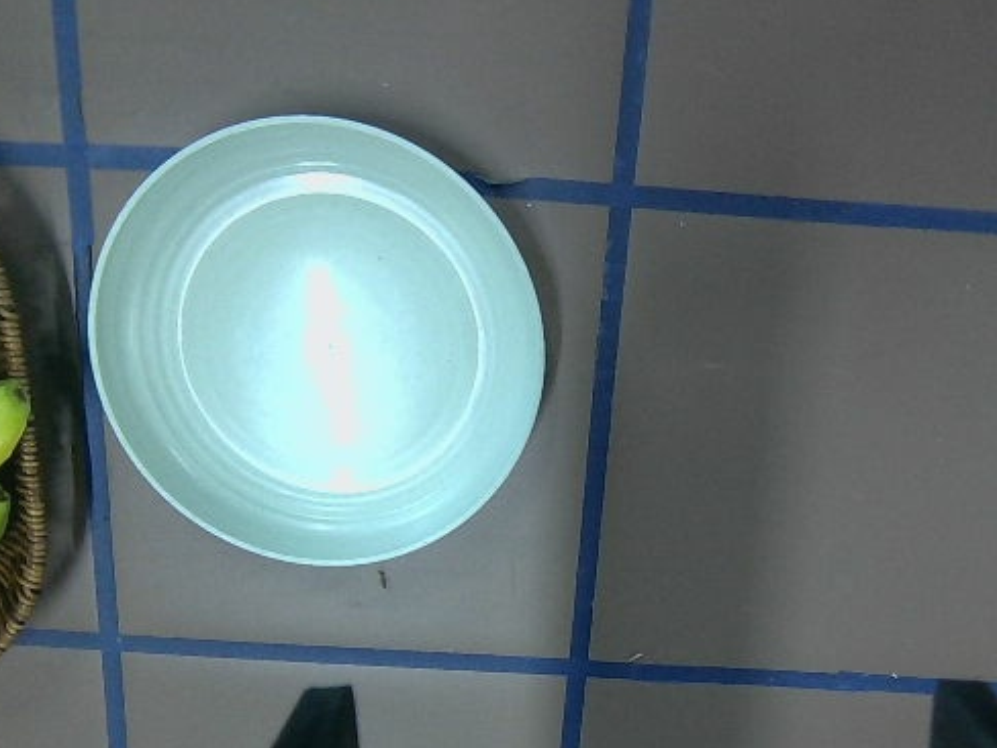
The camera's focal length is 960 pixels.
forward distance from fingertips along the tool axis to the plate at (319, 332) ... 28.5 cm
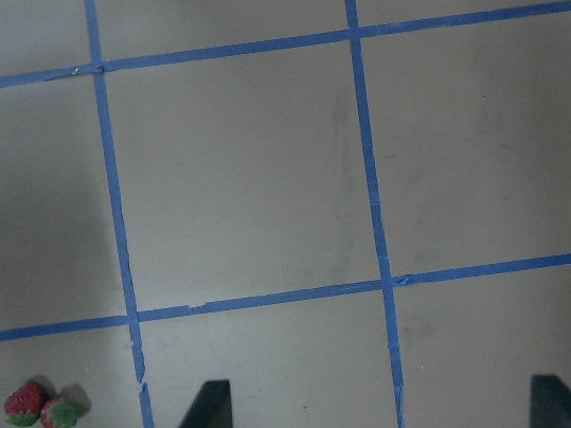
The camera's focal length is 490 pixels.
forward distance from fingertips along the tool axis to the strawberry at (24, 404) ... 26.7 cm
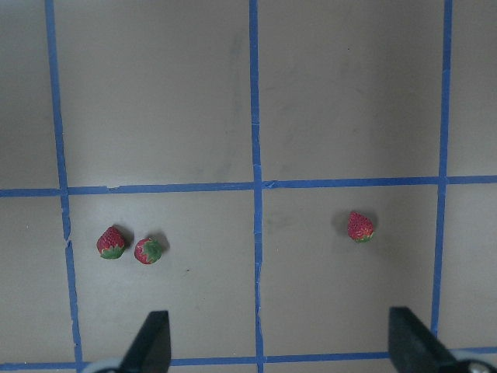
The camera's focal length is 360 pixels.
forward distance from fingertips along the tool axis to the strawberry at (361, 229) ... 27.8 cm
